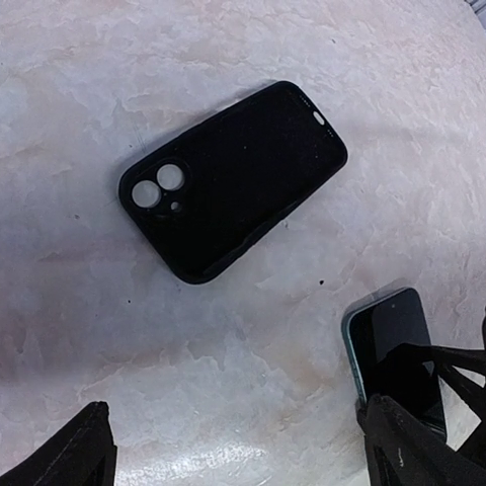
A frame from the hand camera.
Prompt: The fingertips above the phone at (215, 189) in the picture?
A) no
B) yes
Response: A) no

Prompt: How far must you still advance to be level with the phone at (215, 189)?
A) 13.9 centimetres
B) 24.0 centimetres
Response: A) 13.9 centimetres

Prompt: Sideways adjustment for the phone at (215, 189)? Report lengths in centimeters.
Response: 1.2 centimetres to the left

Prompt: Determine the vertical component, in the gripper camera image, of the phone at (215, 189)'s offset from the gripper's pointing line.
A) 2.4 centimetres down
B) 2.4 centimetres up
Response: B) 2.4 centimetres up

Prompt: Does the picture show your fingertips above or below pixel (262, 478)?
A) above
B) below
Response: A) above

